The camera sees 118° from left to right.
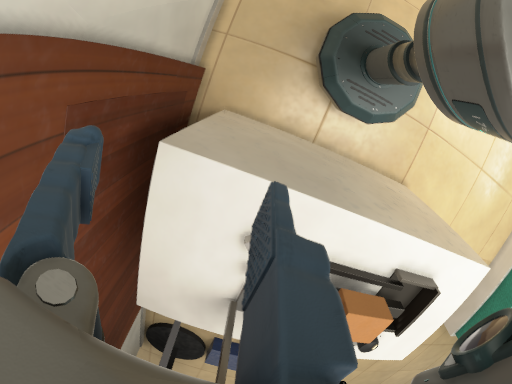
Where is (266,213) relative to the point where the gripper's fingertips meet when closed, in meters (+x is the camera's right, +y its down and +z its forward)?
(0.002, 0.003, -0.029)

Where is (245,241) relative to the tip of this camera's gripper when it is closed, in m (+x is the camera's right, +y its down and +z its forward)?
(-0.025, 0.102, 0.394)

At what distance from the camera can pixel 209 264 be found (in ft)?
1.976

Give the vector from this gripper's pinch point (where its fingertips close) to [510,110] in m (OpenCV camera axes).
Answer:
(0.367, -0.125, 0.067)

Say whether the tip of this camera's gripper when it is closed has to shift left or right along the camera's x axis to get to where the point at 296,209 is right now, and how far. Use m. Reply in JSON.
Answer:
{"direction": "right", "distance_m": 0.084}

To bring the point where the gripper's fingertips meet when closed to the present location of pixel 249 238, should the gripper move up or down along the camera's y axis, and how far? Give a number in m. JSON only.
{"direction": "down", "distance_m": 0.096}

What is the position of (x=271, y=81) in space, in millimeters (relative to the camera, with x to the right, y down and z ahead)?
(75, -537, 1130)

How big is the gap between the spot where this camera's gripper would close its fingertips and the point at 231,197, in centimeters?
38.4

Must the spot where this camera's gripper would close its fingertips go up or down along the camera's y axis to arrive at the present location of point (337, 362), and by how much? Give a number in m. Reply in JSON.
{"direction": "down", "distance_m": 0.031}

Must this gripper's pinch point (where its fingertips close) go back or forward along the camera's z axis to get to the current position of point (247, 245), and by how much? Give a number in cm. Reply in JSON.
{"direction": "forward", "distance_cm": 39.3}

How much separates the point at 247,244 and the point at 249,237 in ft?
0.059

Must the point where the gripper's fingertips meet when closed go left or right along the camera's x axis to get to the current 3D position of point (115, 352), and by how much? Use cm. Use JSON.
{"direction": "left", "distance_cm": 2.3}

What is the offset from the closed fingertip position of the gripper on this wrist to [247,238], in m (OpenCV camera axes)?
(-0.021, 0.097, 0.402)

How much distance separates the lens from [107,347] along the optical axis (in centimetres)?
2.8

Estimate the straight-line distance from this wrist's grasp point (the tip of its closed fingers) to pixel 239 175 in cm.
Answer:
36.3

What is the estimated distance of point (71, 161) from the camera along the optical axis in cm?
7.9

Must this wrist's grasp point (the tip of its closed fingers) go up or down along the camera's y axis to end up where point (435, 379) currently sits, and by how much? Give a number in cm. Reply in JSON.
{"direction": "down", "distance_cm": 5.2}

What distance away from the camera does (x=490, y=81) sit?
0.736 ft
